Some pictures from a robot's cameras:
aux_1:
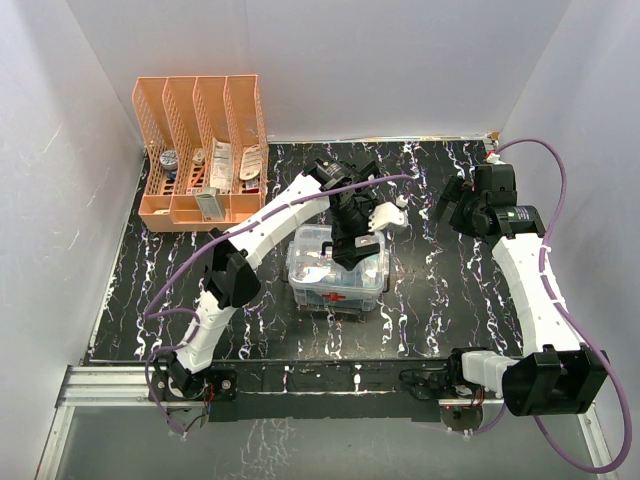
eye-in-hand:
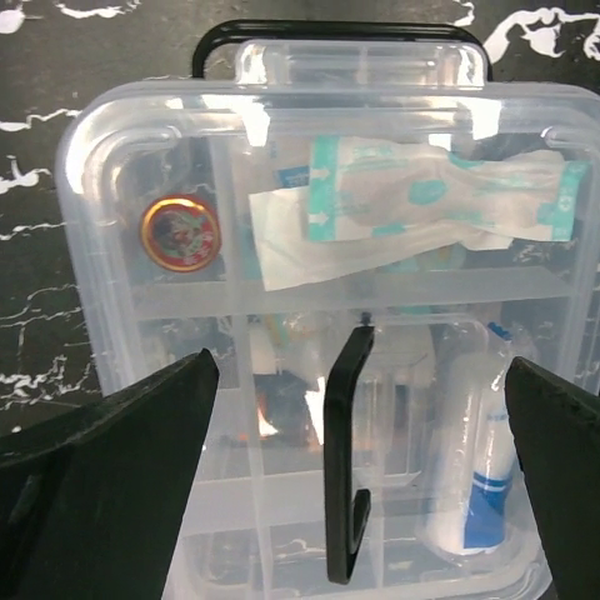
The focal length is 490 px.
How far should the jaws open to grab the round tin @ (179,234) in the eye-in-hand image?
Around 2.3 cm, I'd say.
